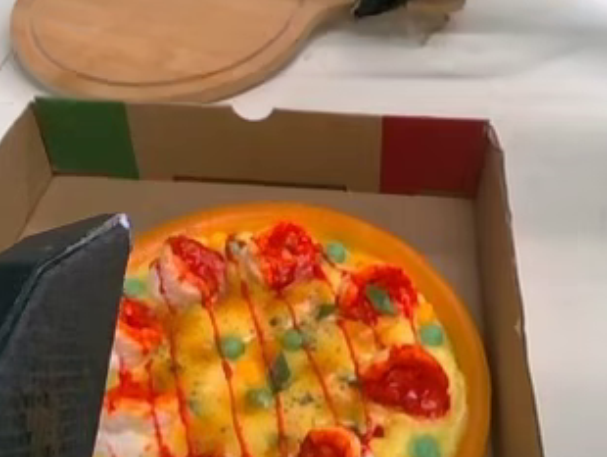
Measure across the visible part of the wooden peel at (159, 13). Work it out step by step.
Real size ≈ 22.9 cm
Opposite edges: (12, 13), (347, 13)
Apparent size = 347 - 12 = 335 px
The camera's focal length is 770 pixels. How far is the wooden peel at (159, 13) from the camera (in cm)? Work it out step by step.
Distance from the camera = focal length × real size / apparent size = 770 × 22.9 / 335 = 52.6 cm
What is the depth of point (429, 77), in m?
0.467
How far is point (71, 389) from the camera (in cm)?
7.9
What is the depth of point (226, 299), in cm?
30.7
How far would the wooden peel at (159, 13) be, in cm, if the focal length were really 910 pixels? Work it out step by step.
Distance from the camera = focal length × real size / apparent size = 910 × 22.9 / 335 = 62.2 cm
